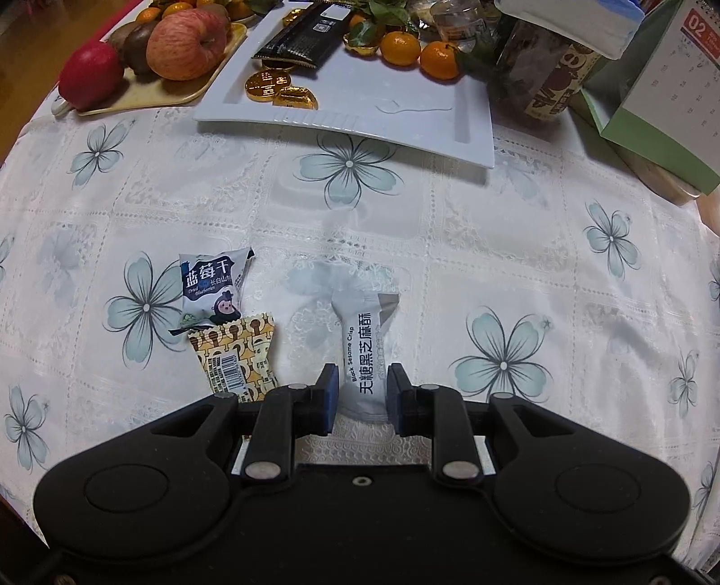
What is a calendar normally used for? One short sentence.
It is used to keep track of dates.

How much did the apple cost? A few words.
Can't tell from the photo.

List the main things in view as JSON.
["floral tablecloth", "black gripper", "white wrapped snack", "blue and white snack packet", "yellow patterned packet", "white tray", "gold-wrapped pieces", "orange citrus fruits", "apple", "calendar"]

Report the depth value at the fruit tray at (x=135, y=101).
243 mm

